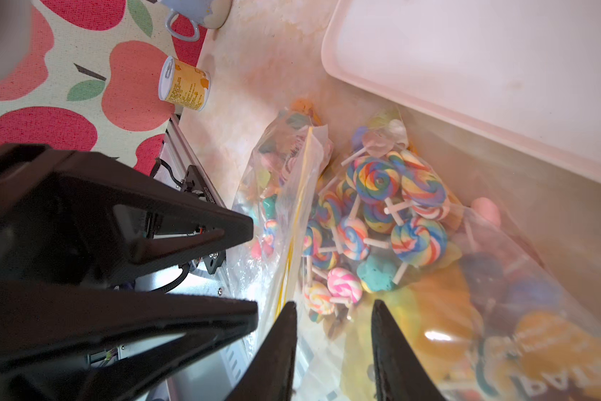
What's the spacing between the jaw tips and the white tray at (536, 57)?
Answer:
17.4 cm.
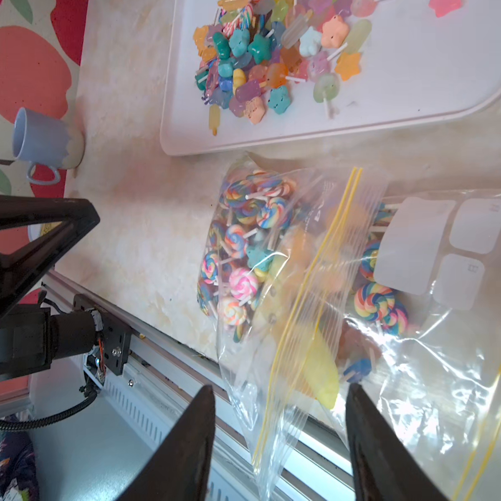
What's the spacing between the jaw tips and the white tray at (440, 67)?
Answer:
22.5 cm.
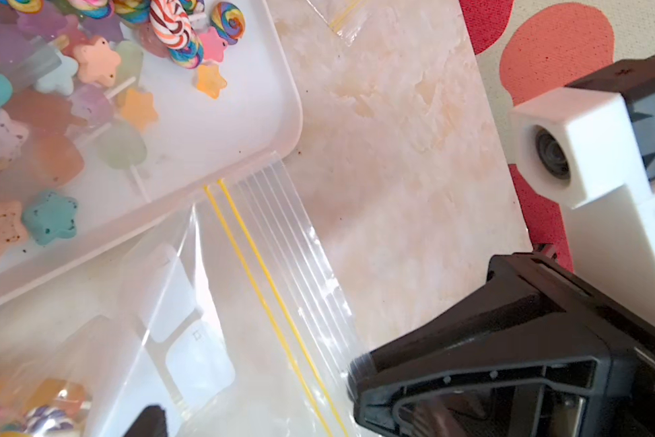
What's the spacing between the jaw tips and the white tray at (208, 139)?
Answer:
19.7 cm.
